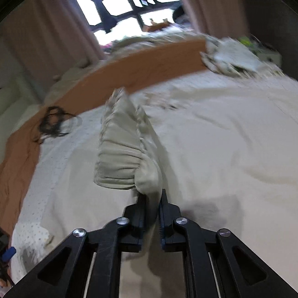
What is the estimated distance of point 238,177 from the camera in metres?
0.189

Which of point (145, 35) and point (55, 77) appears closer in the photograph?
point (145, 35)

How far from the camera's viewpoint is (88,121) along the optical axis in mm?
562

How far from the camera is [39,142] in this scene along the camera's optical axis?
0.577 metres

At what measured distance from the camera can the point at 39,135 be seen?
1.940 ft

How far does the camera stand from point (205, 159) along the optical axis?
0.236 metres

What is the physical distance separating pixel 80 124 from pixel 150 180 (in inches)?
22.85

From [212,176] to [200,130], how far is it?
122mm

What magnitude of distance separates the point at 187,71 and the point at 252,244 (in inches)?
26.73

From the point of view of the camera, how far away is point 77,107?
1.982ft

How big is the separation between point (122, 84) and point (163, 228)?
0.636m

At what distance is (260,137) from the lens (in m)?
0.224

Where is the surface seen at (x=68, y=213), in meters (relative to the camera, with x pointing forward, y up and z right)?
(0.275, -0.151, -0.195)

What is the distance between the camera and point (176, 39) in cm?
58.1

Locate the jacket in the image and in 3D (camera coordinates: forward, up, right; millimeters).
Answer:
(229, 149), at (234, 1, 151)

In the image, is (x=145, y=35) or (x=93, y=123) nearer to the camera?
(x=93, y=123)

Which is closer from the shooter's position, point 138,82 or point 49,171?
point 49,171

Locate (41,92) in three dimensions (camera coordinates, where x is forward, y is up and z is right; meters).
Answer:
(1.062, 0.608, -1.109)
